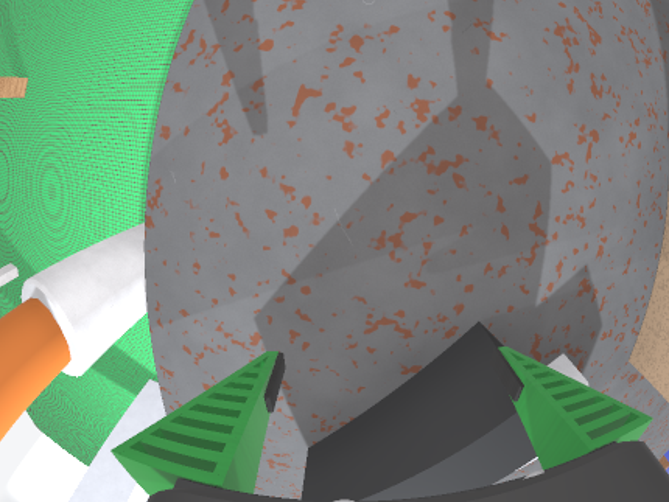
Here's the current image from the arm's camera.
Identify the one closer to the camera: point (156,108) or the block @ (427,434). the block @ (427,434)
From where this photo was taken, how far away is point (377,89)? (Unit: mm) around 108 mm
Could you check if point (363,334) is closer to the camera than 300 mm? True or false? true
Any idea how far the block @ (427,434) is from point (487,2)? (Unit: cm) around 20.7 cm
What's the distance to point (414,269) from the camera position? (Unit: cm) around 13.1 cm
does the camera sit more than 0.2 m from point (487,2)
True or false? false
